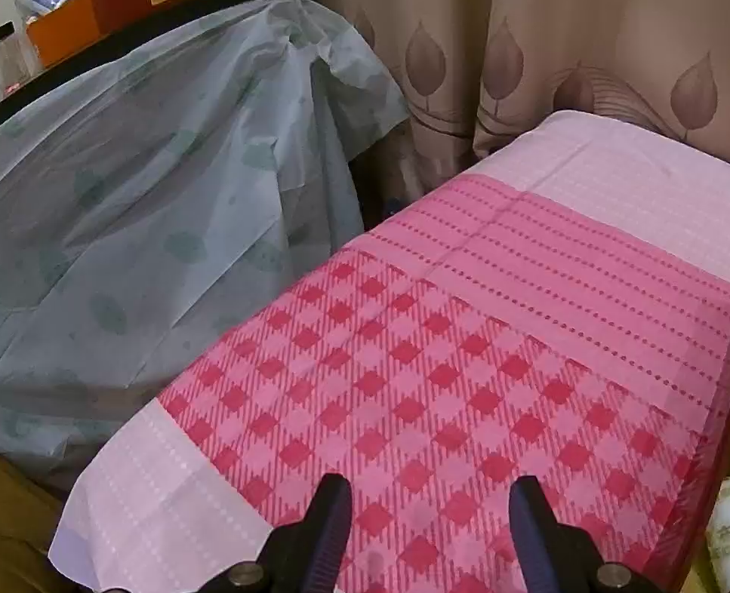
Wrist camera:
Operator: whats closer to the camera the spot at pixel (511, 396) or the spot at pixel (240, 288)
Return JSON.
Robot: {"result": "spot at pixel (511, 396)"}
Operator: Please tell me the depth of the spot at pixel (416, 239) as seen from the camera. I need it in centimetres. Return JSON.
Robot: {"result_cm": 32.0}
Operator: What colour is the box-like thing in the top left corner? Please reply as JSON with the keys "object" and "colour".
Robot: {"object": "box-like thing", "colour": "orange"}
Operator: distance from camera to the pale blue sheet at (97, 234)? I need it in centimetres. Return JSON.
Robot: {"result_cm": 56.5}
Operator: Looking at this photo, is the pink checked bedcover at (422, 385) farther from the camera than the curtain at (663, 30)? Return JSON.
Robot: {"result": false}
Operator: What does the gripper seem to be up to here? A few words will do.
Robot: Possibly handling or smoothing a cloth
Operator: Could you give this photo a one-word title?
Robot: Fabrics
